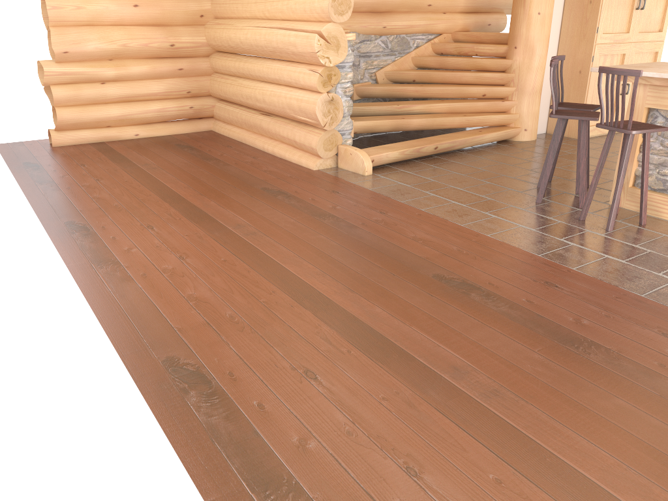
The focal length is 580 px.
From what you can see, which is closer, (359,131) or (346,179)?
(346,179)

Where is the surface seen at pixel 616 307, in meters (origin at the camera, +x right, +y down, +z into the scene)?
(1.79, 0.36, 3.65)

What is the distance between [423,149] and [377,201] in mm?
1811

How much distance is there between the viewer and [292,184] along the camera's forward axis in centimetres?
628

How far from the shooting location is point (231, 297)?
379 centimetres

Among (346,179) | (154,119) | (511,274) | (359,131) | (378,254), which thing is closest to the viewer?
(511,274)

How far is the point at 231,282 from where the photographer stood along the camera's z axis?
4.00 meters

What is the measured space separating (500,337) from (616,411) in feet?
2.49

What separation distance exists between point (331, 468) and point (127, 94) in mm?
7342

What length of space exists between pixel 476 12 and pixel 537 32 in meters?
1.53

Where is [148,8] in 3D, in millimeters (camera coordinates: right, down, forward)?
(-2602, -3398, 8112)

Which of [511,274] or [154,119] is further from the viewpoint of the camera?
[154,119]

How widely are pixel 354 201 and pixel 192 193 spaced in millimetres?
1686

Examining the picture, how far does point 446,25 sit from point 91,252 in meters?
6.51

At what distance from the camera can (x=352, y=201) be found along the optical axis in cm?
570

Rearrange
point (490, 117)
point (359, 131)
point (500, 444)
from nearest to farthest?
point (500, 444) → point (359, 131) → point (490, 117)

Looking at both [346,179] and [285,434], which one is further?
[346,179]

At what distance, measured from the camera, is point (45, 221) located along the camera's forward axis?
203 inches

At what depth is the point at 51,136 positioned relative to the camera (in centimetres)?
798

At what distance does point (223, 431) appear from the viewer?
2571 millimetres

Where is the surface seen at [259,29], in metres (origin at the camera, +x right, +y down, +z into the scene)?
(-0.92, -2.75, 7.18)

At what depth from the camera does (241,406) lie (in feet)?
8.97

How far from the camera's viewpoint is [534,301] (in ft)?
12.3
